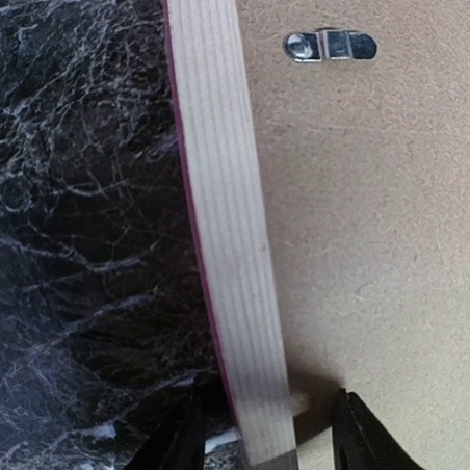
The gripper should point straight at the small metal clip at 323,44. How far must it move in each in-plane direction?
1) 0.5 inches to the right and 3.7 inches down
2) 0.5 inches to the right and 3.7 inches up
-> 2) 0.5 inches to the right and 3.7 inches up
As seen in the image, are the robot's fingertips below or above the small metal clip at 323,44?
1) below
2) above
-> 1) below
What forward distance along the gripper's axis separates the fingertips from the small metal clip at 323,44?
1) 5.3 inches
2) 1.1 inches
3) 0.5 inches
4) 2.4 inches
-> 2) 1.1 inches
